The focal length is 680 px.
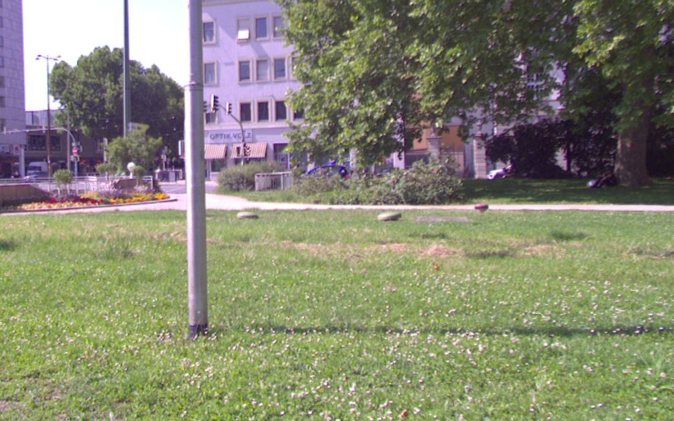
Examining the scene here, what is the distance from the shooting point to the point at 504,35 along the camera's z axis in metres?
27.2

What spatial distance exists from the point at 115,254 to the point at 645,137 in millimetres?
25974

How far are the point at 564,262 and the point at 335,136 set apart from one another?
2107cm

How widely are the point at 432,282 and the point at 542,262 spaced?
1534 mm

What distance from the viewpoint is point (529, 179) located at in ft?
118

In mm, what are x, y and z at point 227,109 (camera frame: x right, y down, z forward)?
(-9882, -8933, 61202)

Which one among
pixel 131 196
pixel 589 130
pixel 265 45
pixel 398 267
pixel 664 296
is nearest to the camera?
pixel 664 296

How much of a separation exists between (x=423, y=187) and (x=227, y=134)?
39626 mm

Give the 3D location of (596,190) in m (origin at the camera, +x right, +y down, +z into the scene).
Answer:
(9.78, -0.81, 28.73)

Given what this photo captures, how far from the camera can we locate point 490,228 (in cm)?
1258

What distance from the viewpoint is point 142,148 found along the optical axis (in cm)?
3880

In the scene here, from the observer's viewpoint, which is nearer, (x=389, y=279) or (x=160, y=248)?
(x=389, y=279)

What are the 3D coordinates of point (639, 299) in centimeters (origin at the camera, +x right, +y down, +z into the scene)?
(239, 69, 614)

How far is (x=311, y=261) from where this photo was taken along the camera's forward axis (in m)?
7.75

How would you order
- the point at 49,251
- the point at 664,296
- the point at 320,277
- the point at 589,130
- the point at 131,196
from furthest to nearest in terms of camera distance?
the point at 589,130 > the point at 131,196 > the point at 49,251 > the point at 320,277 > the point at 664,296

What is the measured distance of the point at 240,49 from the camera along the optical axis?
199 ft

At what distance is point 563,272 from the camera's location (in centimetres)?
733

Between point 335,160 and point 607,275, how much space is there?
20973 mm

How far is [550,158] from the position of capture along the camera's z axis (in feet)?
121

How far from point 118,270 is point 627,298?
487 centimetres

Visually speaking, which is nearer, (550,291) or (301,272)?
(550,291)

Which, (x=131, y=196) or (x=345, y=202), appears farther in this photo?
(x=131, y=196)

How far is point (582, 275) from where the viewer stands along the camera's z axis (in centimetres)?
716
